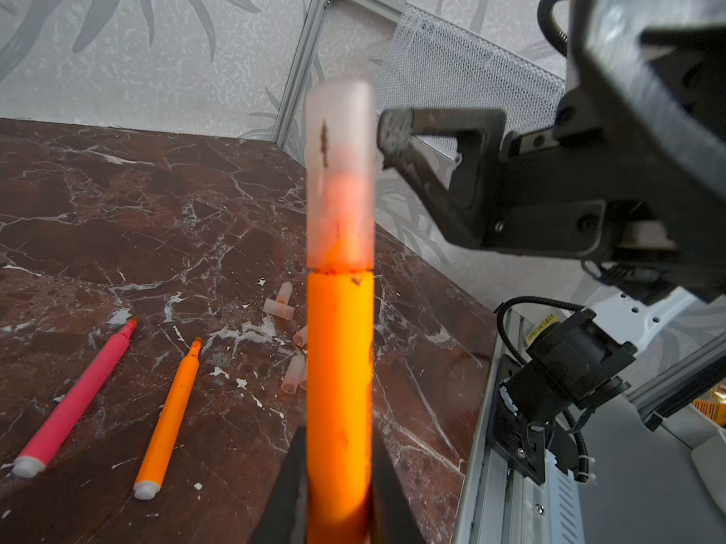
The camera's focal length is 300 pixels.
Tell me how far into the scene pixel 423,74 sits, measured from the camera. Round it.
64 centimeters
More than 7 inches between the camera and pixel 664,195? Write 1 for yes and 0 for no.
0
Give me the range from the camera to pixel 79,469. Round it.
18 centimeters
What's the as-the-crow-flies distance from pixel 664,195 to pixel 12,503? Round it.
32 centimeters
